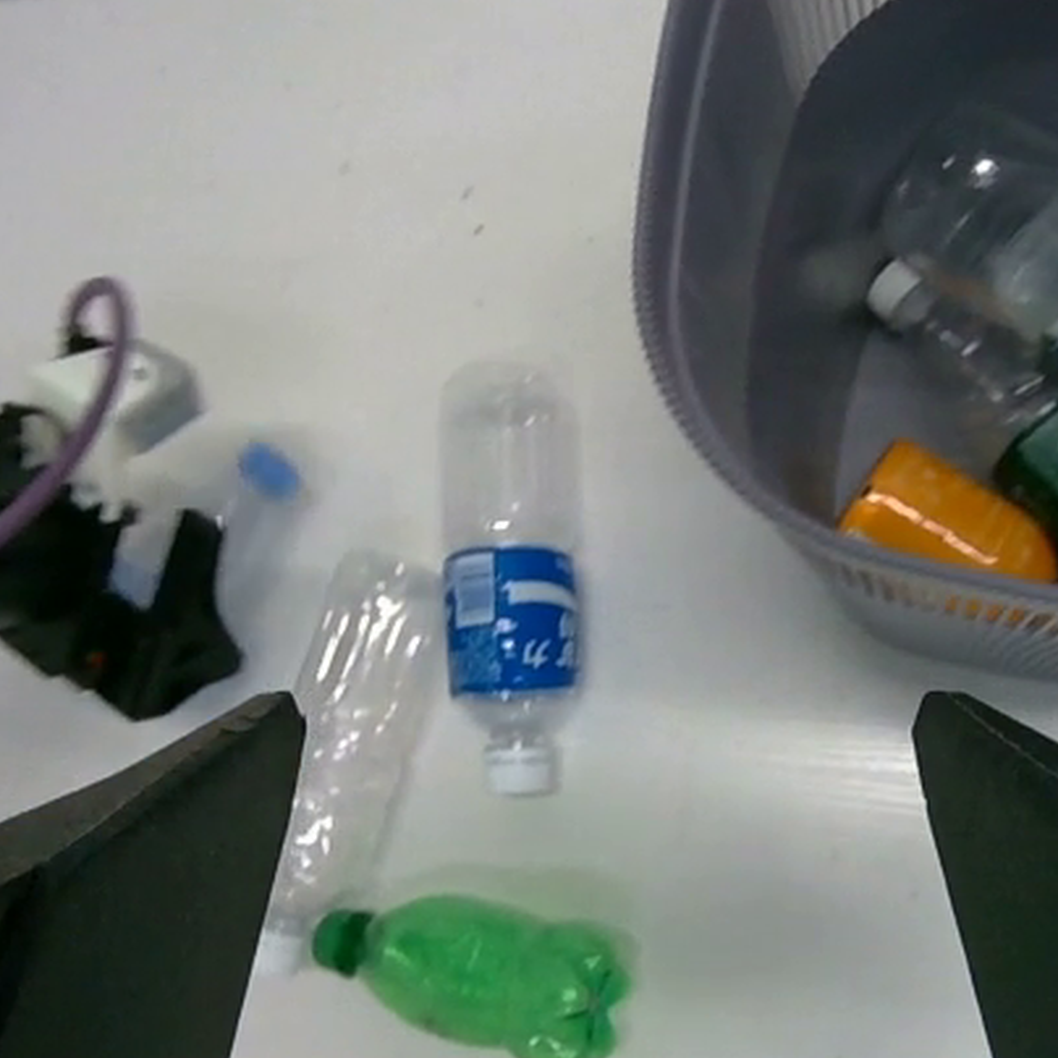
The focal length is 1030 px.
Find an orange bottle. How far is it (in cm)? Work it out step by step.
Pixel: (946, 511)
Edges: (864, 482), (1053, 551)
Apparent size = sqrt((1053 - 864)^2 + (551 - 482)^2) = 201 px
Physical size ≈ 8.5 cm
Depth = focal length * physical size / apparent size = 1030 * 8.5 / 201 = 43.6 cm
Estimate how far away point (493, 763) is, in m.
0.494
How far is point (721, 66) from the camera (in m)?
0.267
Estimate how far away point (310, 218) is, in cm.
64.1
